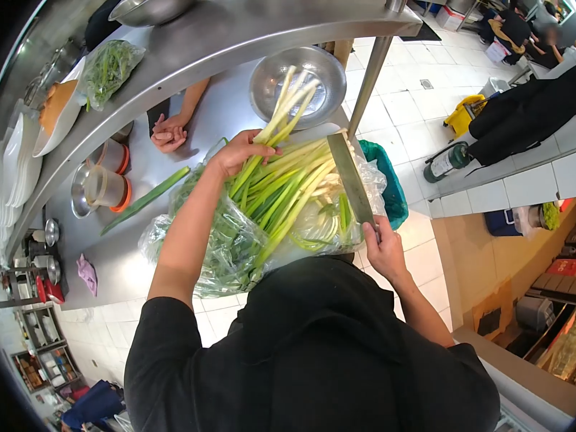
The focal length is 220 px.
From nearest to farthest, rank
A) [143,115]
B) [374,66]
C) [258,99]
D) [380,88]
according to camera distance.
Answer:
[374,66] → [258,99] → [143,115] → [380,88]

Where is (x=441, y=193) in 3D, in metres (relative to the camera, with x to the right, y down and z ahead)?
(1.135, -0.161, 1.357)

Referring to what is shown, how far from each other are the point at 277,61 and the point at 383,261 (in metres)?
0.59

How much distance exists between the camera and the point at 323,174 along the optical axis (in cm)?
54.7

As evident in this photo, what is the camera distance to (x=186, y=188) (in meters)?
0.56

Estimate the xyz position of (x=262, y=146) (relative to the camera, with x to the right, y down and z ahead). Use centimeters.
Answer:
(-5.5, -14.6, 45.0)

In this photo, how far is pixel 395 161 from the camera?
1.43 metres

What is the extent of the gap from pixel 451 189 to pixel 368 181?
1102 millimetres

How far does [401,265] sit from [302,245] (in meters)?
0.27

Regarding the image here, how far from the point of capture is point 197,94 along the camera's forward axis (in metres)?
0.66

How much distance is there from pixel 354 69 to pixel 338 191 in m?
1.57

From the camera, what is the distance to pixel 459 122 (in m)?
1.23

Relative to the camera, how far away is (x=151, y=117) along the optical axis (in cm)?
66.6

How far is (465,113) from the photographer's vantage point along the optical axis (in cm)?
109.1

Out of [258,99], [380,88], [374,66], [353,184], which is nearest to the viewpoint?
[374,66]

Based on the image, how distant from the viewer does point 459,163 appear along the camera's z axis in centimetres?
93.1

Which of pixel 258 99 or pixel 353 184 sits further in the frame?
pixel 258 99

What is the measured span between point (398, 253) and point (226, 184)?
0.40 m

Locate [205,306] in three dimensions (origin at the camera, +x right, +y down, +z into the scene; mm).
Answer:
(-635, 680, 1494)

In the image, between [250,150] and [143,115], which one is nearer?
[250,150]

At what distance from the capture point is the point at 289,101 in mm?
385

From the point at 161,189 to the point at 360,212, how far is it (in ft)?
2.09
